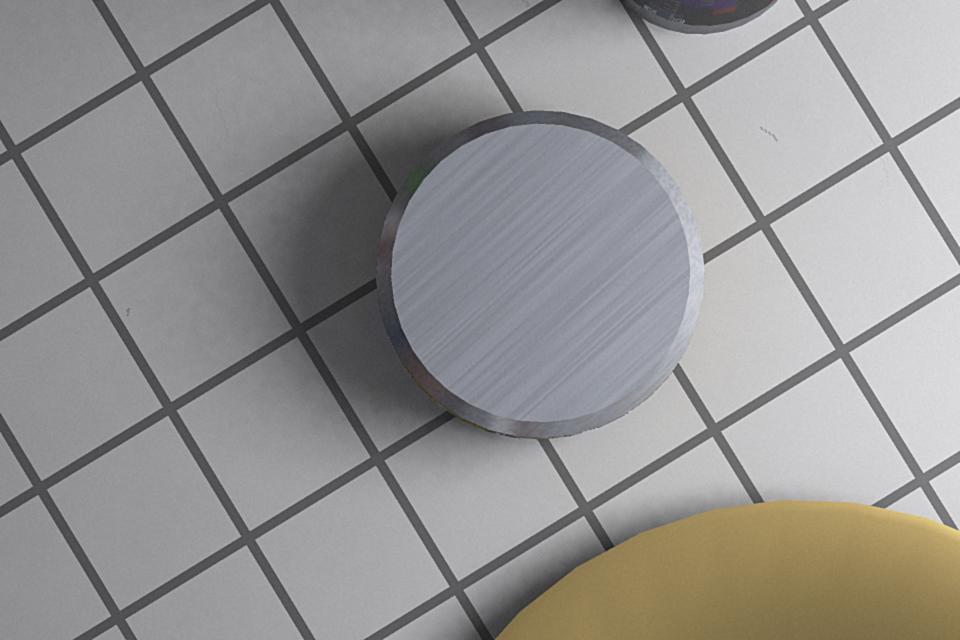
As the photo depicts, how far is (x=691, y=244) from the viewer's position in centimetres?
71.9

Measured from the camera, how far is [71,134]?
0.753m

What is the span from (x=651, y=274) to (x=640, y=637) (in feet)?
0.319

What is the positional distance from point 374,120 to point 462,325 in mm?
71

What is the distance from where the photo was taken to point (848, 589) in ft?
2.417

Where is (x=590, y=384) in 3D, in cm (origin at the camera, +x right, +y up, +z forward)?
(2.8, -1.7, 71.5)

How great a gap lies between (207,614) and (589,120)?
0.548 ft

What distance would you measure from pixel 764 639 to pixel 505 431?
0.299 ft

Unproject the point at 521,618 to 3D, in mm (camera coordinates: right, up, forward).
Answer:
(11, -78, 732)

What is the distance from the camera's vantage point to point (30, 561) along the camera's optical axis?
2.449 ft

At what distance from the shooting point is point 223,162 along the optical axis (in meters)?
0.753

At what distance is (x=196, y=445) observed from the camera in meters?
0.749

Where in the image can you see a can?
[539,274]

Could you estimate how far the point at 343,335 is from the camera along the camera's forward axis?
0.751 metres

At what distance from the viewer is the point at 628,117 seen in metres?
0.754
